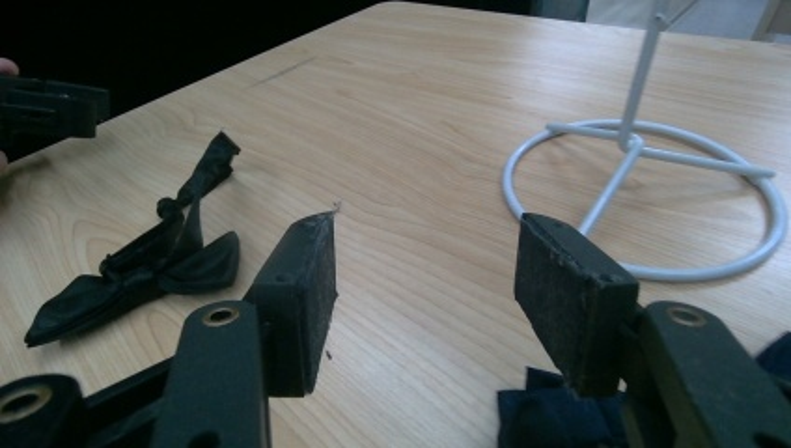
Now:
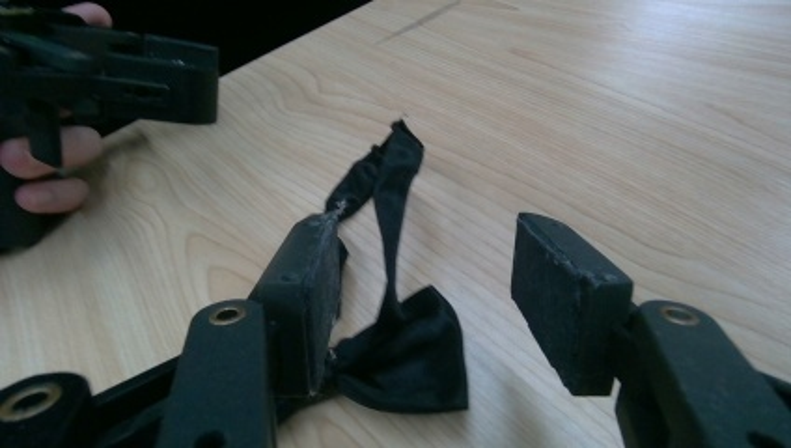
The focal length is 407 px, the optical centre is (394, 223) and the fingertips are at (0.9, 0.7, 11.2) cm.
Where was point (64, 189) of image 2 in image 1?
out of view
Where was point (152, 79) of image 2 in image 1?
[43, 106]
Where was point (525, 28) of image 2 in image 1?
[351, 76]
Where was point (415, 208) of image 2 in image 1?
[238, 190]
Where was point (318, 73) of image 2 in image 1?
[196, 111]
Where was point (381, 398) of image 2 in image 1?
[185, 287]
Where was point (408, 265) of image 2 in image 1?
[222, 221]
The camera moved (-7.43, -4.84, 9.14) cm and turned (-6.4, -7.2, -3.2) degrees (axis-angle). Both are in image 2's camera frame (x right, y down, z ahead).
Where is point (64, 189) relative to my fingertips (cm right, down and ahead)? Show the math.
In image 1: out of view, so can't triangulate
Estimated depth ≈ 21.6 cm
Right of the camera ≈ -17.7 cm
Down from the camera ≈ -1.8 cm
From the fingertips = (right, down, depth) - fingertips = (-17.7, -1.8, 21.6) - (0.9, 0.7, 11.2) = (-18.6, -2.5, 10.4) cm
Would closing now pinch that exact spot? no
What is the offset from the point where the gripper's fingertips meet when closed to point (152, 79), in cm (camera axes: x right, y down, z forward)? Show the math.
In image 1: (43, 106)
Lens distortion: small
Corrected for the turn = (43, 106) rotated by (6.4, 7.2, 3.2) degrees = (120, 51)
Parallax in x = 120 - 152 = -32 px
Pixels from centre = 120 - 394 = -274 px
Depth = (focal length · move right - pixels from centre · move ahead) / parallax = (407 · (-7.43) - (-274) · 9.14) / (-32) = (-3024.01 - (-2504.36)) / (-32) = -519.65 / (-32) = 16.2 cm
Right of the camera ≈ -9.8 cm
Down from the camera ≈ -5.8 cm
From the fingertips = (right, down, depth) - fingertips = (-9.8, -5.8, 16.2) - (0.9, 0.7, 11.2) = (-10.7, -6.5, 5.0) cm
Would closing now pinch that exact spot? no
